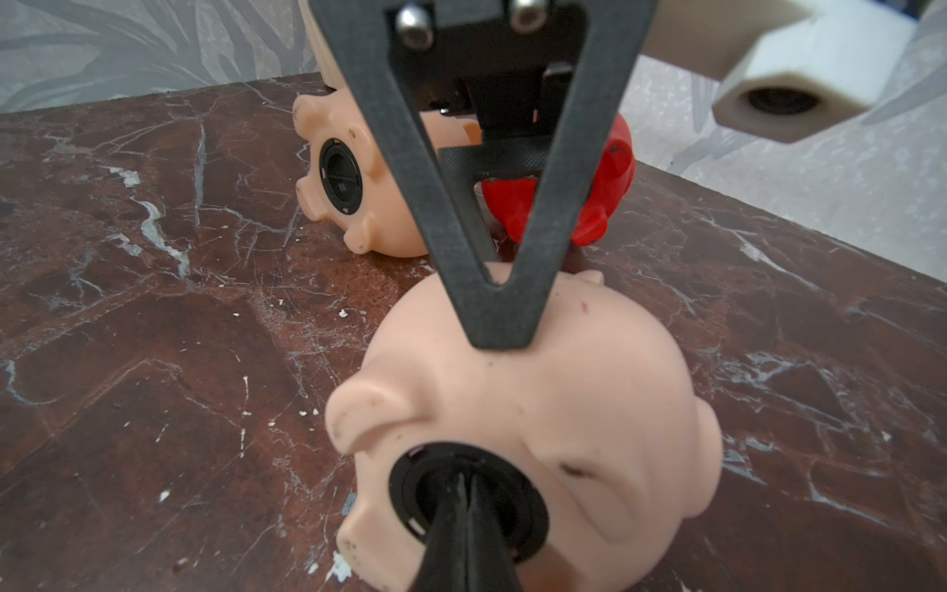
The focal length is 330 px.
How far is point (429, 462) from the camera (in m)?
0.084
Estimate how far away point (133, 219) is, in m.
0.264
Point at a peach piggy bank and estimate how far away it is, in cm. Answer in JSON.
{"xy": [583, 408], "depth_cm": 7.8}
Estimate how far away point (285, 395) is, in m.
0.177
